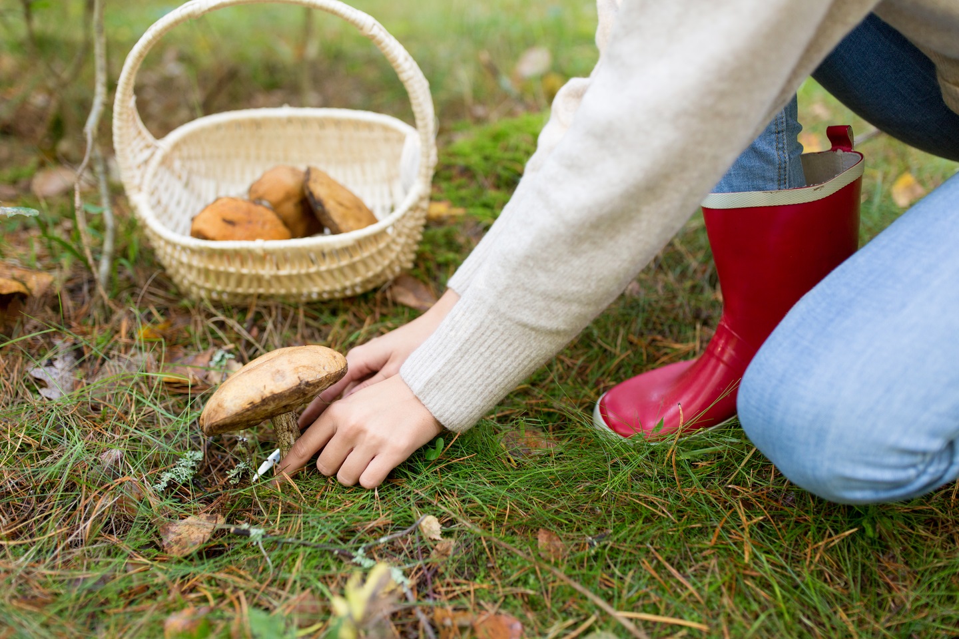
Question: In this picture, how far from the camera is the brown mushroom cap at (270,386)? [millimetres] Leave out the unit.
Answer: 576

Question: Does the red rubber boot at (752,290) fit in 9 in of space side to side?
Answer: yes

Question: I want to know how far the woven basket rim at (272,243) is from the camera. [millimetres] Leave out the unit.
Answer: 796

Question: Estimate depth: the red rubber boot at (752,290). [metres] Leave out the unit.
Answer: 0.685

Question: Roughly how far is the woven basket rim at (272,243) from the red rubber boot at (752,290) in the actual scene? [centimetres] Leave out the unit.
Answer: 44.7

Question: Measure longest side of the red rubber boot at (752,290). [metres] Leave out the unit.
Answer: 0.311

